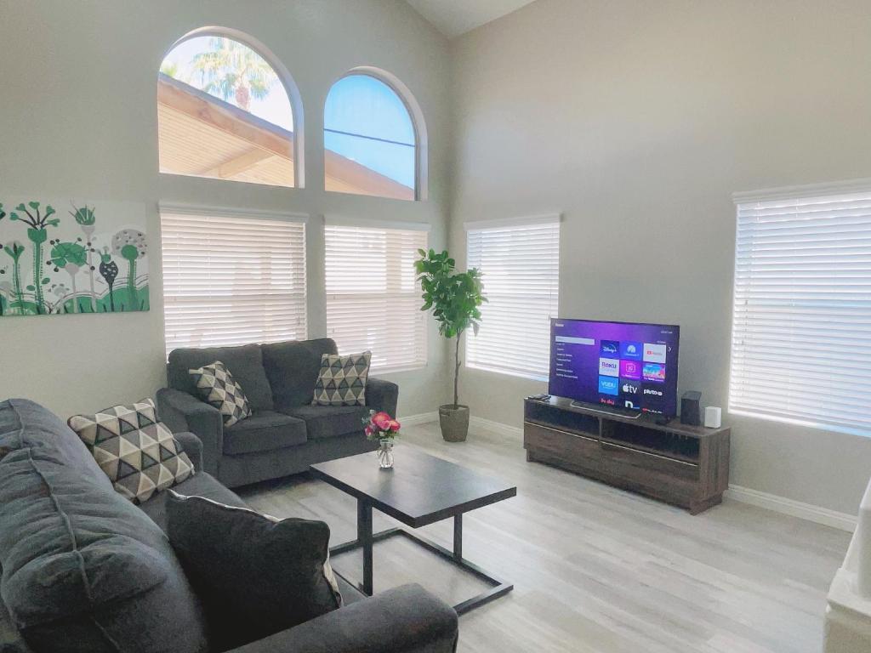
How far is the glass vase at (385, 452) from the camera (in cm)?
320.3
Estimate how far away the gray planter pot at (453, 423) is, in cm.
540.4
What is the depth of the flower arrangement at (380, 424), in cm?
311.5
